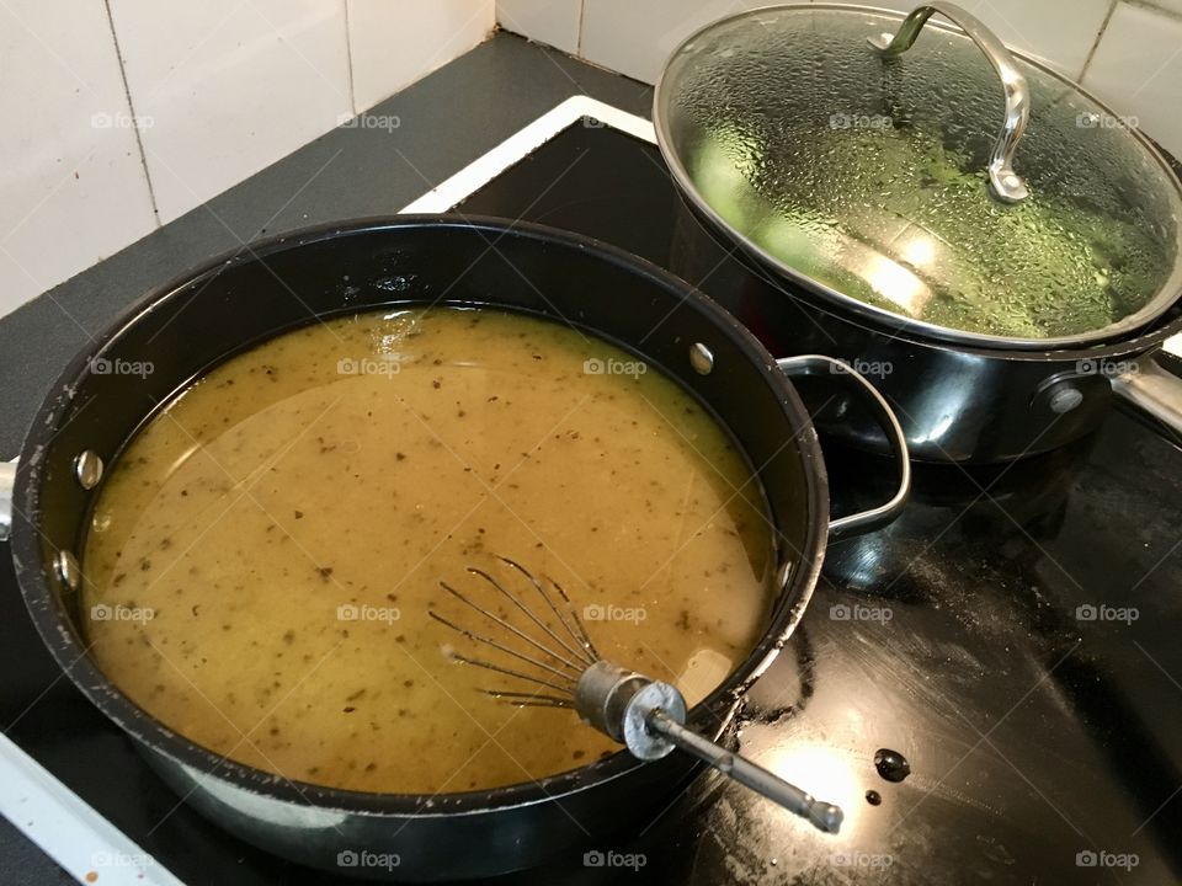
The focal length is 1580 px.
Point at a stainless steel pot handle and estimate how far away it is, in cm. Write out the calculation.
Location: (887, 426)
Edges: (830, 357), (889, 522)
Apparent span = sqrt((889 - 830)^2 + (522 - 357)^2) = 175 px
Real span: about 6.8 cm
Distance from the camera = focal length * real span / apparent span = 1580 * 6.8 / 175 = 61.4 cm
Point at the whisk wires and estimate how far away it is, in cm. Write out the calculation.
Location: (527, 642)
Edges: (441, 581), (576, 683)
Apparent span = sqrt((576 - 441)^2 + (683 - 581)^2) = 169 px
Real span: about 6.5 cm
Distance from the camera = focal length * real span / apparent span = 1580 * 6.5 / 169 = 60.8 cm
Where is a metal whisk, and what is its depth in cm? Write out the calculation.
Location: (610, 690)
Edges: (440, 583), (835, 831)
Apparent span = sqrt((835 - 440)^2 + (831 - 583)^2) = 466 px
Real span: about 14.6 cm
Distance from the camera = focal length * real span / apparent span = 1580 * 14.6 / 466 = 49.5 cm
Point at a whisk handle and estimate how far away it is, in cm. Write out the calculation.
Location: (747, 772)
Edges: (649, 718), (839, 826)
Apparent span = sqrt((839 - 649)^2 + (826 - 718)^2) = 219 px
Real span: about 6.3 cm
Distance from the camera = focal length * real span / apparent span = 1580 * 6.3 / 219 = 45.5 cm
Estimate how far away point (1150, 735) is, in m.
0.63
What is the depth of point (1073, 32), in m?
0.81
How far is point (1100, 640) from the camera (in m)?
0.66
